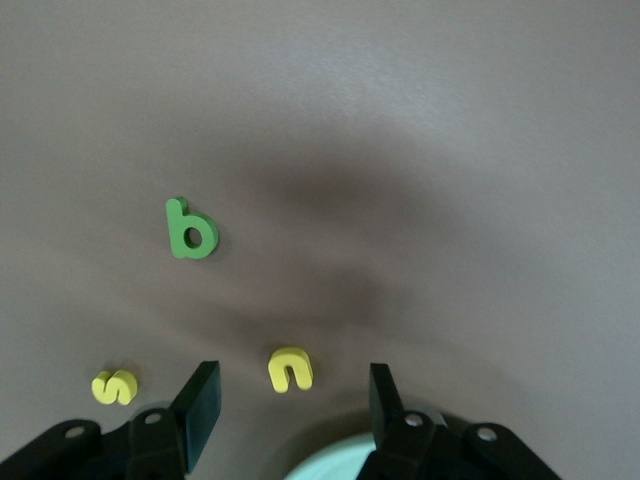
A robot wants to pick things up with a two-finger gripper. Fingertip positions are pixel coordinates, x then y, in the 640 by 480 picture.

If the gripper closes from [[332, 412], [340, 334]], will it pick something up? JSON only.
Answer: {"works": false, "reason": "misses"}

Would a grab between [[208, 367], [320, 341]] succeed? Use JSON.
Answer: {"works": false, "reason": "slips"}

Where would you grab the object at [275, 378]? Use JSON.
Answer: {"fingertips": [[254, 371], [329, 360]]}

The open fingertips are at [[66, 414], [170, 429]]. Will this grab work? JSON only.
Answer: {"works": false, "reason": "misses"}

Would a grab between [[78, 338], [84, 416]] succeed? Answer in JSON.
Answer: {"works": false, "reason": "misses"}

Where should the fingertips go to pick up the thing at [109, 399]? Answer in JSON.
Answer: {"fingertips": [[111, 355], [121, 410]]}

